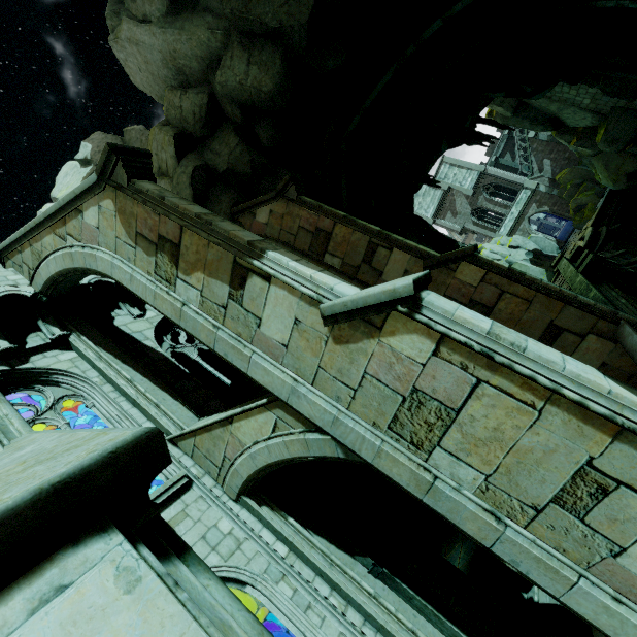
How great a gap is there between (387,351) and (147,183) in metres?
5.75

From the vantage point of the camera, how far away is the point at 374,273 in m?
10.4

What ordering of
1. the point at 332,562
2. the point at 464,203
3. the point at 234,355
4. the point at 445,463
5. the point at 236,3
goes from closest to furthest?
the point at 445,463, the point at 234,355, the point at 332,562, the point at 236,3, the point at 464,203

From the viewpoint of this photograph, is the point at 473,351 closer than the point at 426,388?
Yes

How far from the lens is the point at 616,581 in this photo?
3713 mm

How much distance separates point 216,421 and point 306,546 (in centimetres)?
312

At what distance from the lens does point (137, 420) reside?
27.5ft

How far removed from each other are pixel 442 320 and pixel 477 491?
7.63 ft

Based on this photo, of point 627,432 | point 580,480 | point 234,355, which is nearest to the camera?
point 627,432

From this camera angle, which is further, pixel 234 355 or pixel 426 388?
pixel 234 355

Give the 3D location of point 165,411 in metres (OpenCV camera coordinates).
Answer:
(-3.84, 2.34, 8.29)

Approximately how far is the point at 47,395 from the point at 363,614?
903 centimetres

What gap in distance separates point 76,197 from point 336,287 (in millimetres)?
6551

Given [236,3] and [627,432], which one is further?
[236,3]

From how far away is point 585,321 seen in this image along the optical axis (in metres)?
7.97

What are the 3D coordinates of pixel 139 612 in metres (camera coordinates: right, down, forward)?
(-0.49, 0.81, 0.91)

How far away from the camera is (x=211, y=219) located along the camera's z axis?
230 inches

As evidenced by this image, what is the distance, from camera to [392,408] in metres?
4.65

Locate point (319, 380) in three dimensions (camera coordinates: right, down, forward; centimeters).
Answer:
(1, 99, 520)

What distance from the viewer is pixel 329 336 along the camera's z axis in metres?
4.89

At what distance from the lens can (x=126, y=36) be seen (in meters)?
12.2

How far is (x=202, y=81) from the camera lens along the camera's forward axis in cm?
1219

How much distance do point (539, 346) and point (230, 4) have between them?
38.3 ft
